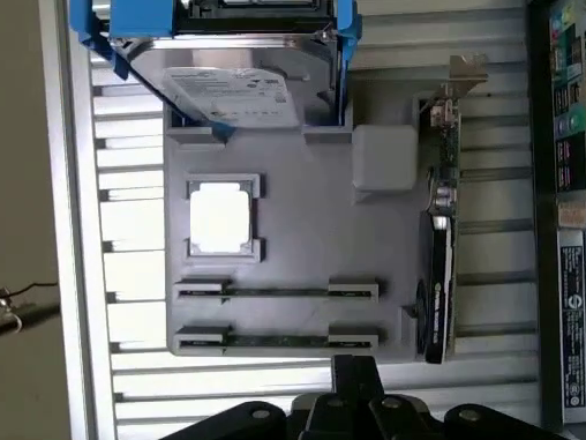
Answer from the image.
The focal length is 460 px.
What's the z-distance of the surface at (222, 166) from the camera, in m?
0.344 metres
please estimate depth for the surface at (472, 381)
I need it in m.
0.339 metres
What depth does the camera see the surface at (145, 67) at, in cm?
22.3 centimetres
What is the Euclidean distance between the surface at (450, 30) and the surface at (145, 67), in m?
0.233 metres
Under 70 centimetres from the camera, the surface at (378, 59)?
yes
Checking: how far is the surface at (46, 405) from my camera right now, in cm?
128.7 centimetres
